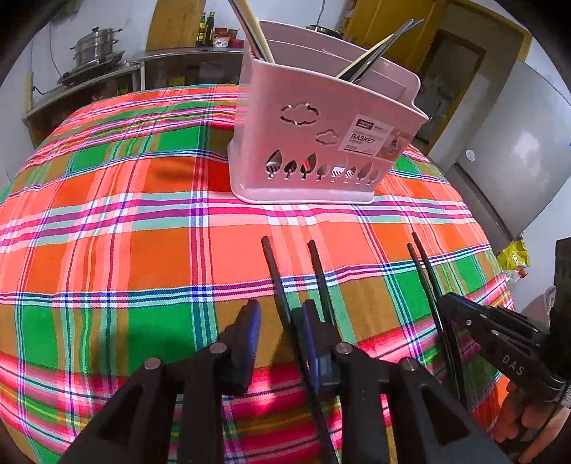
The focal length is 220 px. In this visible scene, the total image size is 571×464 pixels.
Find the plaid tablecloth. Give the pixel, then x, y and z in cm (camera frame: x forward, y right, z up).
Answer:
[125,213], at (13.4, -12.0, 2.7)

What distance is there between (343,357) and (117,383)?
0.398ft

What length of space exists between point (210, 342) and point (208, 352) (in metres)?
0.039

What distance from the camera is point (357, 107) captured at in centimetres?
11.6

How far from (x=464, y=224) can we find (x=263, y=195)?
296mm

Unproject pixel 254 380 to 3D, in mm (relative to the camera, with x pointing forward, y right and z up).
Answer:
(104, -16, -71)

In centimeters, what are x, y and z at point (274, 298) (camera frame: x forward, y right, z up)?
(13.3, -0.5, -3.0)

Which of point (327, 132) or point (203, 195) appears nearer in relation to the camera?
point (327, 132)

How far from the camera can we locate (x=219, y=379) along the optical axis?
6.4 centimetres

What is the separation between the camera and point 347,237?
17.4 cm

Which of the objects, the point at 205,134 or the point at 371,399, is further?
the point at 205,134

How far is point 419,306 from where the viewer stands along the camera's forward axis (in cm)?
15.4

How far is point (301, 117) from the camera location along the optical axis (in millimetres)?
120

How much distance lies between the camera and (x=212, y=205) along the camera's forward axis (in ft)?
0.524

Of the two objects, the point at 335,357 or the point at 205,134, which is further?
the point at 205,134

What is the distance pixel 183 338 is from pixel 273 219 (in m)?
0.106

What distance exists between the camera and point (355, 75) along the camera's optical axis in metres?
0.118

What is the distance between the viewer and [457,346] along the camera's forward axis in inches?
5.39

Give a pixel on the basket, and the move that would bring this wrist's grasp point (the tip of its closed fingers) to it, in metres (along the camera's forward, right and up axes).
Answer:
(321, 142), offset (0.011, 0.027, 0.111)
